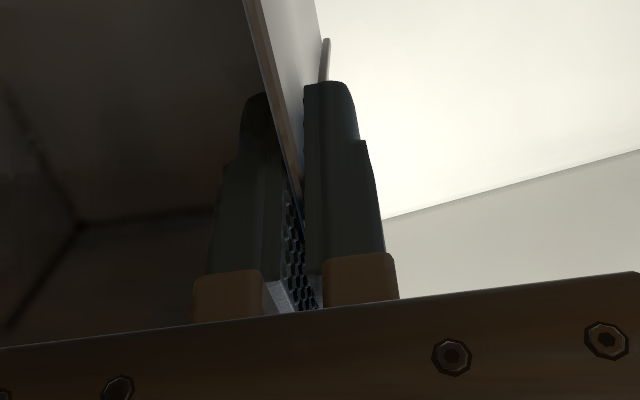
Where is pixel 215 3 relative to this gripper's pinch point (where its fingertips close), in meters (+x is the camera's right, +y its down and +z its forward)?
(-0.038, -0.063, 0.067)

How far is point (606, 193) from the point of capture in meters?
2.520

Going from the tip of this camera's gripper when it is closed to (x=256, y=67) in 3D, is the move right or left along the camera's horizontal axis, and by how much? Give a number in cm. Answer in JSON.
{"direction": "left", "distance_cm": 2.4}

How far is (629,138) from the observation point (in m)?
2.538

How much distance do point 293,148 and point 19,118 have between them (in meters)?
0.187

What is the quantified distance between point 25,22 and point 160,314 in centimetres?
13.0

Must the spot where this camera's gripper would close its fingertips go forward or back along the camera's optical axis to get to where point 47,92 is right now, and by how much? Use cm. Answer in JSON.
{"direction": "forward", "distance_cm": 9.1}

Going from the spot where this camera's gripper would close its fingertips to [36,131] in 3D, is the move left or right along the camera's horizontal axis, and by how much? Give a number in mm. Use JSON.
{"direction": "left", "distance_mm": 128}

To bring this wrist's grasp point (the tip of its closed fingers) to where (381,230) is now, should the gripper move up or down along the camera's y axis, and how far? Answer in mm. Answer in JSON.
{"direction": "down", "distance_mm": 19}

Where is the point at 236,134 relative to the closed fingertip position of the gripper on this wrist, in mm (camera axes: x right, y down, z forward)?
(-35, -16, 99)

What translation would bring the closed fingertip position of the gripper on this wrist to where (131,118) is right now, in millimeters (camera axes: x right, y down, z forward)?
(-82, -22, 97)

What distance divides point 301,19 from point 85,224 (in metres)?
0.179

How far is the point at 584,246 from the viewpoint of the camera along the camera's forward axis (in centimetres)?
238.6

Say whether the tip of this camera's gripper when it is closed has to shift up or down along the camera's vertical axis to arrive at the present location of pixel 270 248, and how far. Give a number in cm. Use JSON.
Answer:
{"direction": "down", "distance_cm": 2.2}

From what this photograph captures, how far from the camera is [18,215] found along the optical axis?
0.726 ft

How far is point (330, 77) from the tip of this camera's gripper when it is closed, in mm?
1779

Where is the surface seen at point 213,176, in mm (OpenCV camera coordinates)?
(-51, -11, 242)

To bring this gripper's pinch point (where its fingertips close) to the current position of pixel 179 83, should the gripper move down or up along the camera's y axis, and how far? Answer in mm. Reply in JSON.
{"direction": "up", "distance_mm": 36}

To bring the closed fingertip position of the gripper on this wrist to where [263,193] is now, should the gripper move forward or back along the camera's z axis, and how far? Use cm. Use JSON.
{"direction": "back", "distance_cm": 3.6}

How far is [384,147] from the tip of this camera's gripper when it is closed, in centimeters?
212.3
